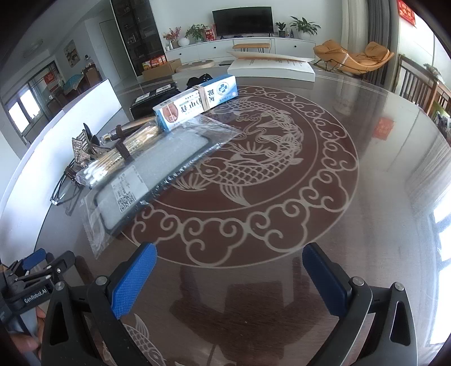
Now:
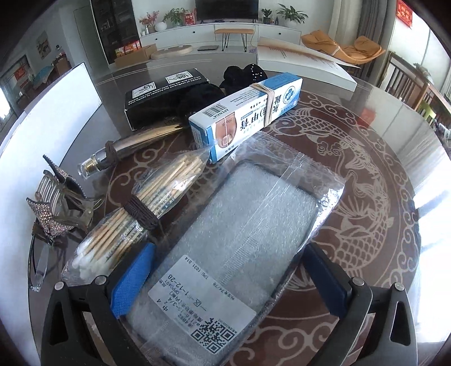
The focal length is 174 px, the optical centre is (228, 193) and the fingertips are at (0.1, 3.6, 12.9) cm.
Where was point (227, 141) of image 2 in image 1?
[173, 118]
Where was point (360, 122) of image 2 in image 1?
[300, 100]
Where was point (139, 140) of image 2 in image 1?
[136, 125]
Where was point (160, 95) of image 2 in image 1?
[150, 99]
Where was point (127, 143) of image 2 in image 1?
[129, 126]
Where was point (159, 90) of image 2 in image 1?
[150, 97]
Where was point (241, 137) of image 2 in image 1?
[185, 117]
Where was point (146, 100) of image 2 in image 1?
[142, 103]
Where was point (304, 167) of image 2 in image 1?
[212, 126]
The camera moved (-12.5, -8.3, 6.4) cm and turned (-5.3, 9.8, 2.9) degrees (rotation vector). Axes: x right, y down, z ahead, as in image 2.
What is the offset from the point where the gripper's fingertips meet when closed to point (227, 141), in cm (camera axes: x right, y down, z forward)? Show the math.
Match in image 1: (173, 118)
Lens distortion: too large to triangulate
Estimated depth ≈ 14.3 cm
Right of the camera ≈ 0.0 cm
Down from the camera ≈ -4.4 cm
Offset = (right, down, depth) - fingertips = (0.0, -4.4, 14.3) - (0.1, 3.6, 12.9) = (-0.1, -8.0, 1.4) cm
Would the fingertips close on that exact spot? no
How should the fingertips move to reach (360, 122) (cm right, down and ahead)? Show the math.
Match in image 1: (300, 100)
Lens distortion: too large to triangulate
Estimated depth ≈ 18.8 cm
Right of the camera ≈ 19.7 cm
Down from the camera ≈ -10.7 cm
Offset = (right, down, depth) - fingertips = (19.7, -10.7, 18.8) - (0.1, 3.6, 12.9) = (19.6, -14.3, 5.9) cm
Would the fingertips close on that exact spot? no
